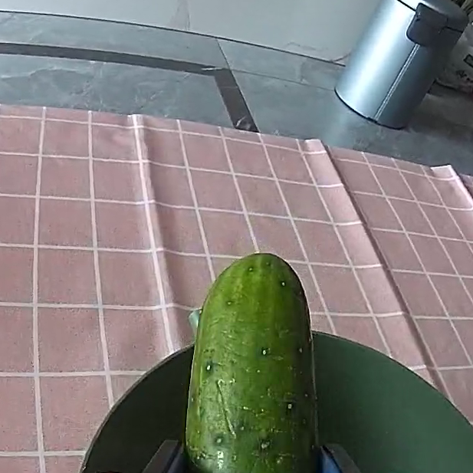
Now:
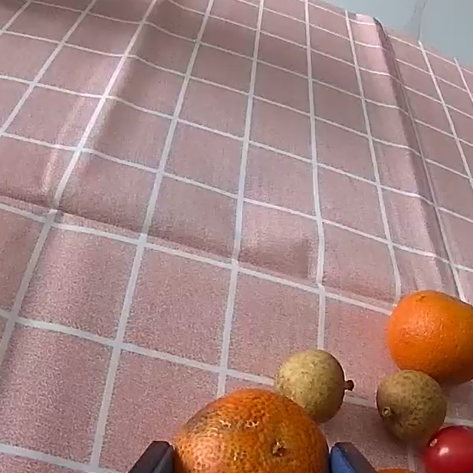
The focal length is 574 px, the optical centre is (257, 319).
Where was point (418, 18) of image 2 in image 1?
[184, 5]
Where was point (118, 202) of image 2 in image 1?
out of view
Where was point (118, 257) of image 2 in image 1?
out of view
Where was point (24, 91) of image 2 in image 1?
out of view
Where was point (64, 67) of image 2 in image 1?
out of view
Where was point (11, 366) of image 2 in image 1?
out of view
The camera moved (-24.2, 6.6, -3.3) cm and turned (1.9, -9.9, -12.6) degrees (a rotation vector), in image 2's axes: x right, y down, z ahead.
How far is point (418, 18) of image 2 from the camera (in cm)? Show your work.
Same point in image 1: (184, 5)
Lens distortion: too large to triangulate
Depth by eye ≈ 147.8 cm
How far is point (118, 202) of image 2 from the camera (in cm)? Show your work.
Same point in image 1: out of view, so can't triangulate
Depth by eye ≈ 22.6 cm
